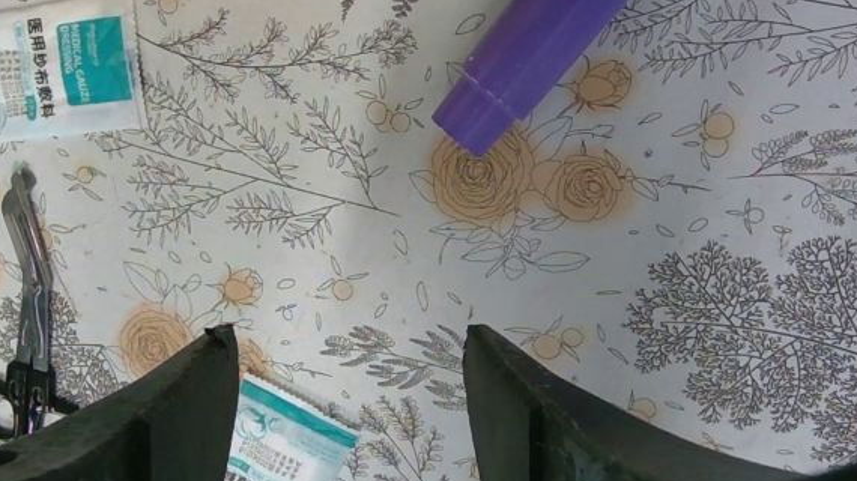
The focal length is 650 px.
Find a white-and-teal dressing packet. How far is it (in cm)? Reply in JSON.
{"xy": [44, 60], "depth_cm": 29.2}
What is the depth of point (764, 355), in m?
0.25
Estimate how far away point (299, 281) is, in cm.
29.0
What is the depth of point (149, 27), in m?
0.28
